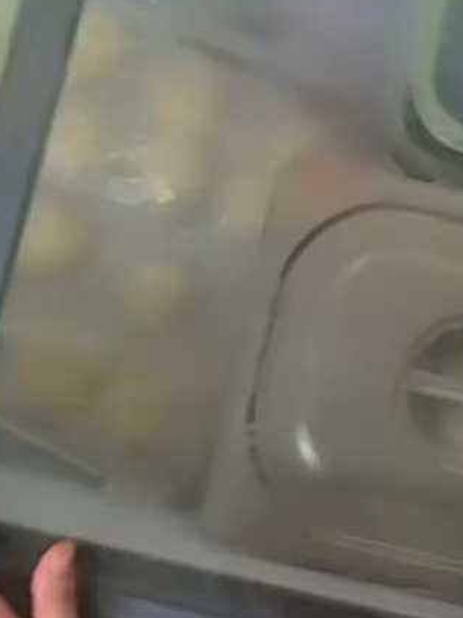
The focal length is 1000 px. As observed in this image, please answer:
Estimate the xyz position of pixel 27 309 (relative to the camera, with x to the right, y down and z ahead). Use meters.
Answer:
(-0.183, 0.000, 0.913)

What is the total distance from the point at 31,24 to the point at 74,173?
14.18 inches

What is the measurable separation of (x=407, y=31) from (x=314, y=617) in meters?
0.431

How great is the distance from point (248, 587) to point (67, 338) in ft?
1.389

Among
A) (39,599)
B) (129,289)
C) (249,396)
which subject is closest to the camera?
(39,599)

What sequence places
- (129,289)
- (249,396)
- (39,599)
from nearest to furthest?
1. (39,599)
2. (249,396)
3. (129,289)

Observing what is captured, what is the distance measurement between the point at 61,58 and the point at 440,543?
1.414ft

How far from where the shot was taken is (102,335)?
0.929m

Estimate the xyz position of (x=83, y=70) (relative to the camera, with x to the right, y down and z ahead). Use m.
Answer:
(-0.130, -0.211, 0.899)

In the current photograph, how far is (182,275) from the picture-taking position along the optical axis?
0.916 meters

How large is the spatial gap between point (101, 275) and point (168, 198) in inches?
3.74

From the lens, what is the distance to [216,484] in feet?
2.159

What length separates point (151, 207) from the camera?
35.70 inches

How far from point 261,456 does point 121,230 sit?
0.330 metres

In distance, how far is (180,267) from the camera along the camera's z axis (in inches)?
36.01

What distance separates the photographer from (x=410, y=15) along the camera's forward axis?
73.7cm

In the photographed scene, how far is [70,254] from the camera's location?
3.027 feet

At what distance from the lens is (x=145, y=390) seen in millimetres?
928

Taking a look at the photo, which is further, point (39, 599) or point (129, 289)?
point (129, 289)

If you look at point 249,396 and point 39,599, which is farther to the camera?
point 249,396

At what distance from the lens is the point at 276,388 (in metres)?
0.665

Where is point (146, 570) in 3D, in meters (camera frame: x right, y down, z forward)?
(-0.046, 0.144, 0.548)
